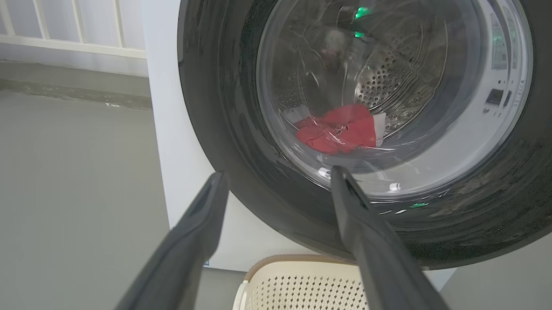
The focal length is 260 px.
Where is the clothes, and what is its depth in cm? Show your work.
Position in the image: (341, 129)
Opposite edges: (331, 110), (340, 151)
Size in pixels = √((340 − 331)² + (151 − 110)²) = 42 px
Real size ≈ 6.7 cm
Depth = focal length × real size / size in pixels = 260 × 6.7 / 42 = 41.5 cm
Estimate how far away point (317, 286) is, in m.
0.463
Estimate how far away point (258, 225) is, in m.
0.451
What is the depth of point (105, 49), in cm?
95.0
